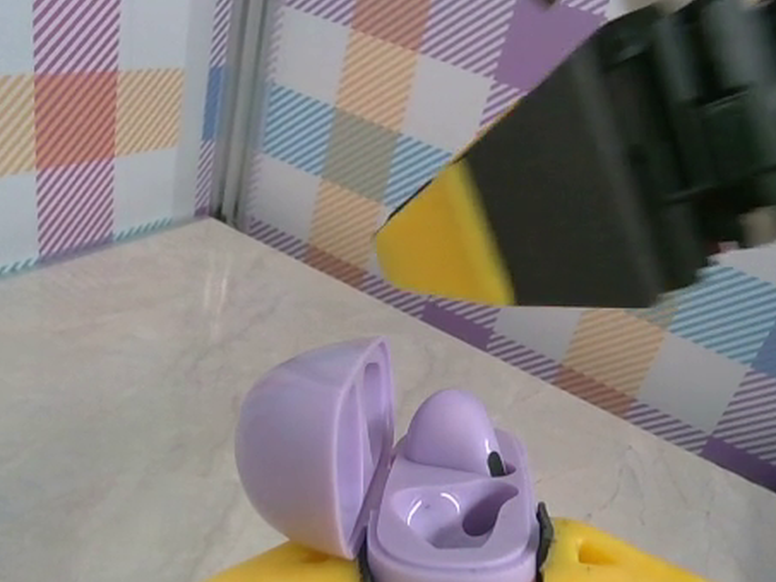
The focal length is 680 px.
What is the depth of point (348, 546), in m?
0.072
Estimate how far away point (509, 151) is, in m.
0.147
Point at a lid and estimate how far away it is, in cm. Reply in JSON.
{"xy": [316, 423], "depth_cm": 7.1}
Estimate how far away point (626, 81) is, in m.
0.152
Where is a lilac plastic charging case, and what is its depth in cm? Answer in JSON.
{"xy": [449, 529], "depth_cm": 8.1}
